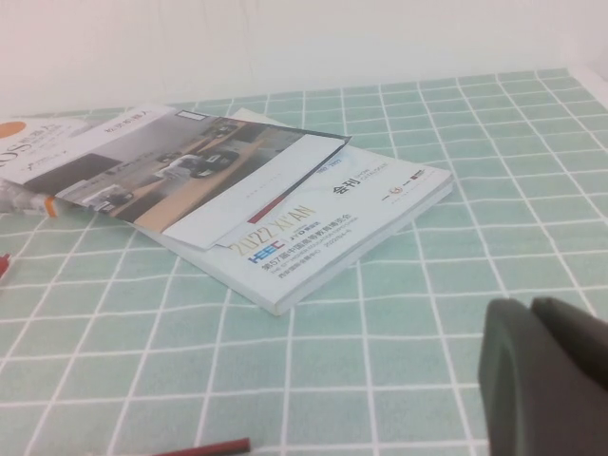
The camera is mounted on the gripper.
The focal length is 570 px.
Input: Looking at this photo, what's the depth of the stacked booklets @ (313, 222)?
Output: 47.0 cm
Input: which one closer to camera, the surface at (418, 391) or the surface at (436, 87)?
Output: the surface at (418, 391)
